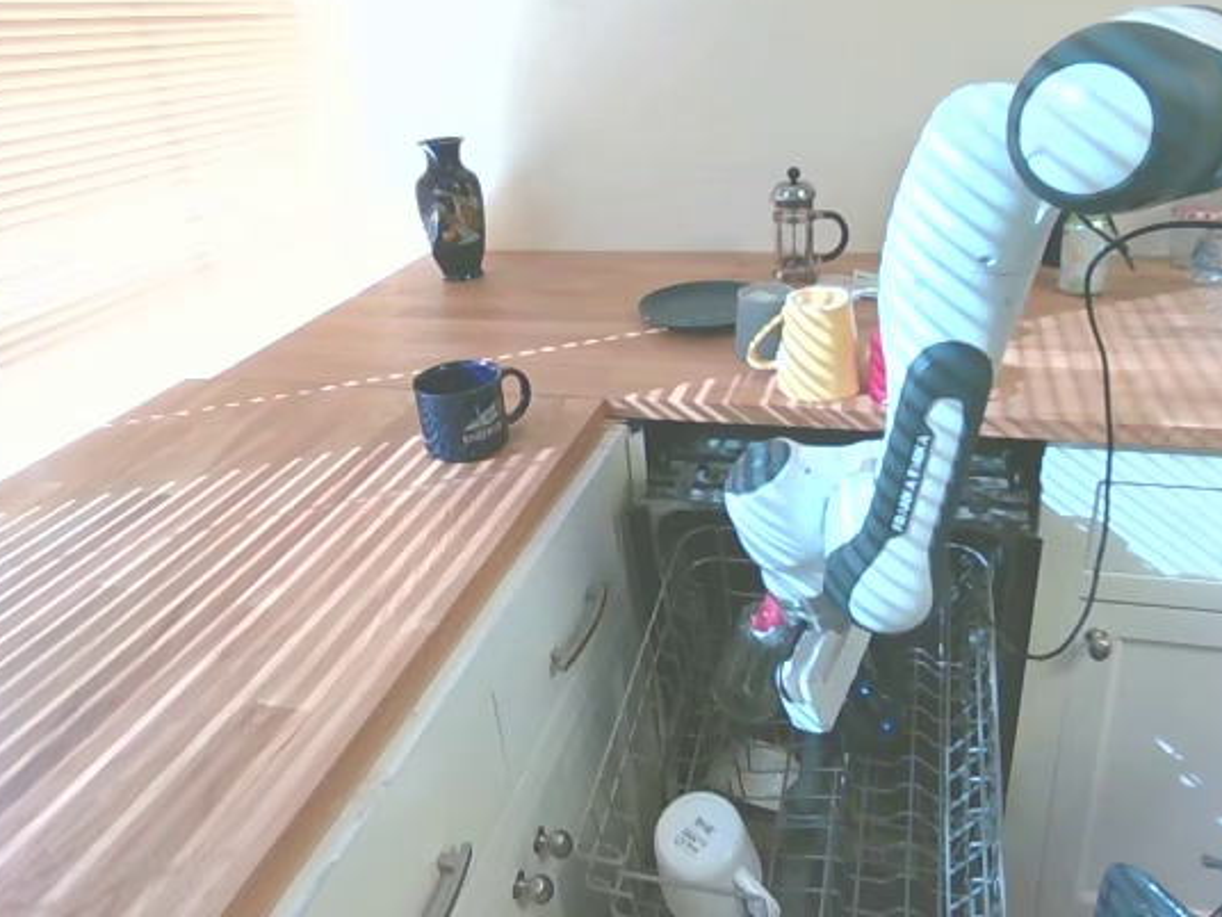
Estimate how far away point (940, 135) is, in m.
0.598
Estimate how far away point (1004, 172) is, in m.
0.581
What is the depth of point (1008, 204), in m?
0.589
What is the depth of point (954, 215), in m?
0.601
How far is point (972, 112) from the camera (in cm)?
58.5
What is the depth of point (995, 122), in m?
0.577
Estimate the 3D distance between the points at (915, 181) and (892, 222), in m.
0.038
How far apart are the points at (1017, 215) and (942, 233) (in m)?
0.048
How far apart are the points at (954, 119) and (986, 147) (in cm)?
3.0
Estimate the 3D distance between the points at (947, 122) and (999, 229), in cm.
7.9
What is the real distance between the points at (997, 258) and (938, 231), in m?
0.043
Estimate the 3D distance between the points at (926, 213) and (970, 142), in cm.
5.4
